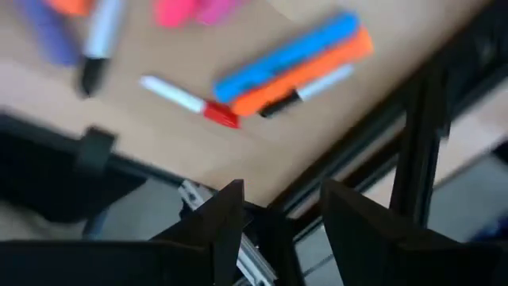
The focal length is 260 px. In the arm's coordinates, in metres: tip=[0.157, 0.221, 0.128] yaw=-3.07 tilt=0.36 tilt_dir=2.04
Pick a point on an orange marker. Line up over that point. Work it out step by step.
Orange marker: pixel (305, 71)
Where the gripper would land: (245, 65)
Offset right in the picture ≈ 0.048 m
Offset up in the picture ≈ -0.002 m
Picture right, in the arm's axes = (cos(yaw), sin(yaw)) = (cos(-3.07), sin(-3.07)) = (-0.997, -0.072)
Picture up, in the arm's axes = (-sin(yaw), cos(yaw)) = (0.072, -0.997)
Move = offset right * picture right + offset up * picture up = 0.048 * (-0.997, -0.072) + (-0.002) * (0.072, -0.997) = (-0.048, -0.001) m
Target = tip + move = (0.157, 0.221) + (-0.048, -0.001) = (0.109, 0.220) m
Length of the move = sqrt((-0.048)^2 + (-0.001)^2) = 0.048 m
Lined up already (within 0.02 m)? 0.048 >= 0.02, so no
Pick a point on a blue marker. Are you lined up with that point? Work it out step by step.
Blue marker: pixel (286, 54)
Where the gripper would land: (245, 65)
Offset right in the picture ≈ 0.032 m
Offset up in the picture ≈ 0.010 m
Picture right, in the arm's axes = (cos(yaw), sin(yaw)) = (cos(-3.07), sin(-3.07)) = (-0.997, -0.072)
Picture up, in the arm's axes = (-sin(yaw), cos(yaw)) = (0.072, -0.997)
Move = offset right * picture right + offset up * picture up = 0.032 * (-0.997, -0.072) + 0.010 * (0.072, -0.997) = (-0.031, -0.012) m
Target = tip + move = (0.157, 0.221) + (-0.031, -0.012) = (0.126, 0.209) m
Length of the move = sqrt((-0.031)^2 + (-0.012)^2) = 0.033 m
Lined up (within 0.02 m)? 0.033 >= 0.02, so no
